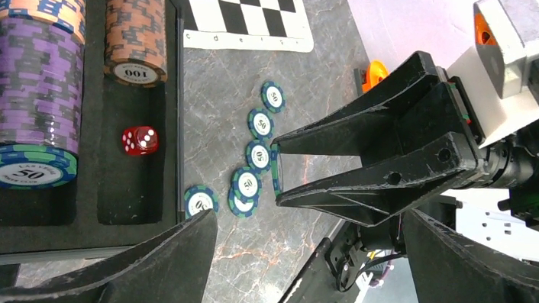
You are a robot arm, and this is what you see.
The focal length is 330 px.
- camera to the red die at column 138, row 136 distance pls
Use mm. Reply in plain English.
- The red die at column 138, row 136 has a depth from the camera of 224 millimetres.
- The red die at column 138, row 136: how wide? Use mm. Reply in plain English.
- The span of the red die at column 138, row 136 from edge to edge is 23 millimetres.
